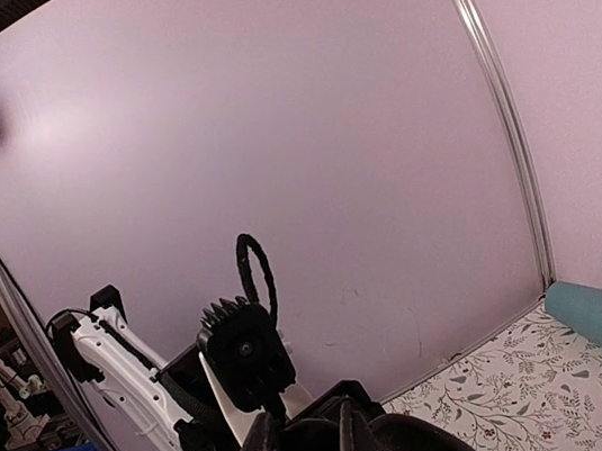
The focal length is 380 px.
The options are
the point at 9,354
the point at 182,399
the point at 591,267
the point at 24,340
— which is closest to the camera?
the point at 182,399

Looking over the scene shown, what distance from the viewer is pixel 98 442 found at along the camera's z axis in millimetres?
611

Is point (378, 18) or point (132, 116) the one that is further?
point (378, 18)

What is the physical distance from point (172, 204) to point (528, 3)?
71.5 cm

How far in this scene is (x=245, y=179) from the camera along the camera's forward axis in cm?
62.7

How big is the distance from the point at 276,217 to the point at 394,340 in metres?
0.336

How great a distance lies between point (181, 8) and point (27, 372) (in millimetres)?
1044

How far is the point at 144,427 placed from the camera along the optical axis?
0.412 meters

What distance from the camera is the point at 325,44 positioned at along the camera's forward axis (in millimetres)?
621

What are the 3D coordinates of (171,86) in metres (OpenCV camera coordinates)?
(-0.214, -0.231, 0.583)

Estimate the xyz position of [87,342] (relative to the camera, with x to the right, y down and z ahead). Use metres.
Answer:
(-0.233, 0.126, 0.360)

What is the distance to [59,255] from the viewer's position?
0.580m

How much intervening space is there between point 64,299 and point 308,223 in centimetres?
46.2

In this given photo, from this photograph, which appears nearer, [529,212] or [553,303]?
[553,303]

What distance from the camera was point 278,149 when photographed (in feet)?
2.070

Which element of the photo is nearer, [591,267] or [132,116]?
[132,116]

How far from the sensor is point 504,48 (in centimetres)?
63.2

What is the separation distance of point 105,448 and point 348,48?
0.899m

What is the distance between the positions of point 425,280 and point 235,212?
383mm

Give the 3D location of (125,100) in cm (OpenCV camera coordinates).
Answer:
(-29.1, -20.8, 57.1)

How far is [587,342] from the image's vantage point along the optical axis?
20.67 inches

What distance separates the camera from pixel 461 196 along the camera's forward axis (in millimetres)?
707

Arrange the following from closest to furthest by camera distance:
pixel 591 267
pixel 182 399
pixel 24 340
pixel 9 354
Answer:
pixel 182 399, pixel 24 340, pixel 591 267, pixel 9 354
